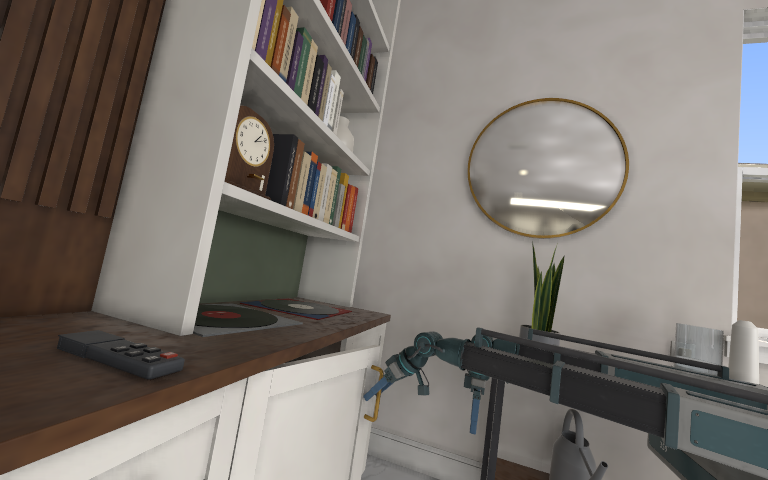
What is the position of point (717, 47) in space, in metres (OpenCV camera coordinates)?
(1.561, -0.901, 1.449)

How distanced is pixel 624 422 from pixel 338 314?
2.876 feet

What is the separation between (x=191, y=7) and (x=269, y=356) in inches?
33.71

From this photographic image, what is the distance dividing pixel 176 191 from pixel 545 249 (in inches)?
60.52

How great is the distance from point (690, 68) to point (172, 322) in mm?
2290

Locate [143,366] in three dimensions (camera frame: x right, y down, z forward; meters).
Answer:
(-0.329, 0.173, 0.423)

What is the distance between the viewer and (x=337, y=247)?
151.9 centimetres

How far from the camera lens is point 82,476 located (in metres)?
0.338

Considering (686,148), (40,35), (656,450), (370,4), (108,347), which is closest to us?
(108,347)

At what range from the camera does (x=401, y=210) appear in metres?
1.796

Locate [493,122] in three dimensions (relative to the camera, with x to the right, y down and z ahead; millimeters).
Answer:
(598, -642, 1691)

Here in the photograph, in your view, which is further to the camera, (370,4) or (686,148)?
(686,148)

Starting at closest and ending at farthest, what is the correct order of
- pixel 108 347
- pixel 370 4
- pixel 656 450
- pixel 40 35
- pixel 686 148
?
1. pixel 108 347
2. pixel 40 35
3. pixel 656 450
4. pixel 370 4
5. pixel 686 148

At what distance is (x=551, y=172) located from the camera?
1569mm

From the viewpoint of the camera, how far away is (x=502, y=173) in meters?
1.639

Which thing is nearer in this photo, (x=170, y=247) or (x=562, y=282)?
(x=170, y=247)

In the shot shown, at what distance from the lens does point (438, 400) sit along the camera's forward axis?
1594 millimetres

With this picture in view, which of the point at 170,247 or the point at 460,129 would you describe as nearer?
the point at 170,247

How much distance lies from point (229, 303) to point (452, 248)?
1.103 metres

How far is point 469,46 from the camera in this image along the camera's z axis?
1813mm

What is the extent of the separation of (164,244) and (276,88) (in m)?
0.494

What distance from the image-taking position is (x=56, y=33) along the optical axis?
1.984 ft

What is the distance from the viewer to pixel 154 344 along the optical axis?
0.563 m
